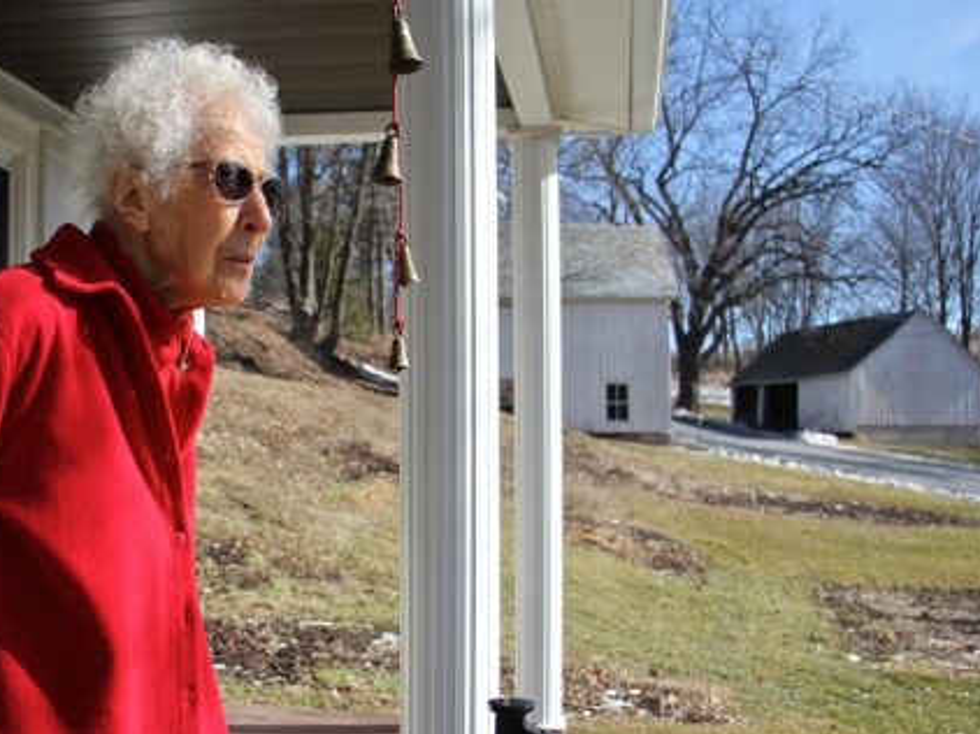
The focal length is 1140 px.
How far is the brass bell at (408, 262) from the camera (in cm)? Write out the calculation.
Opposite edges: (397, 238), (411, 286)
Physical size ~ 8.8 cm
Apparent size = sqrt((411 - 397)**2 + (286 - 238)**2) = 50 px
Distance = focal length * physical size / apparent size = 1140 * 8.8 / 50 = 200.6 cm
